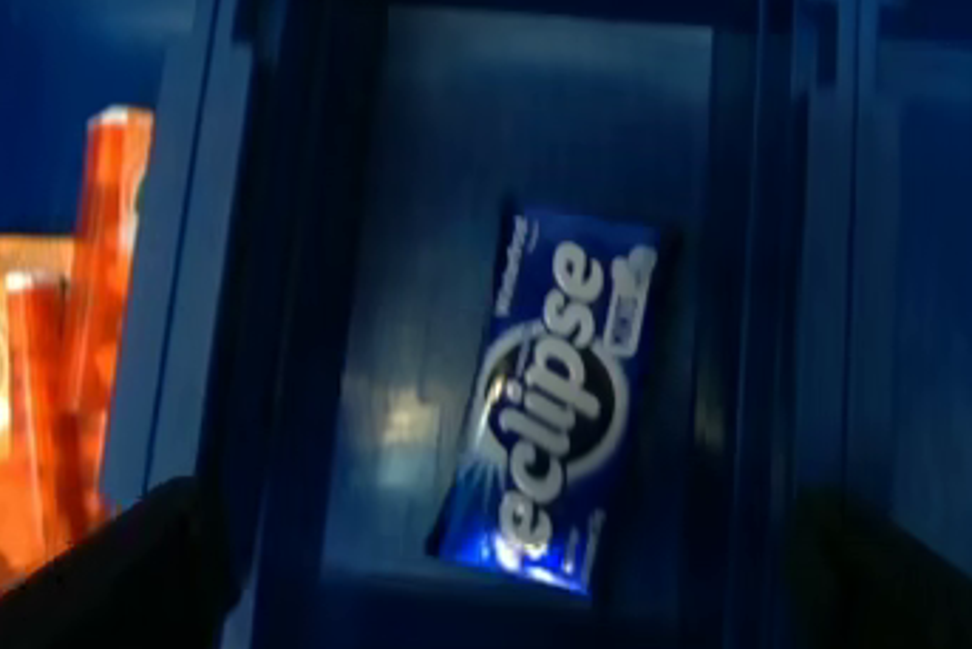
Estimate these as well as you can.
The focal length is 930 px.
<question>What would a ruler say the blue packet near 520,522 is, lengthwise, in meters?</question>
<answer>I make the blue packet near 520,522 about 0.072 m.</answer>
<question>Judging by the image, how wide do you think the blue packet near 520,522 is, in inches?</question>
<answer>It measures about 1.2 in.</answer>
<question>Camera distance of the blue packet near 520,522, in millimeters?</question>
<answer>182 mm from the camera.</answer>
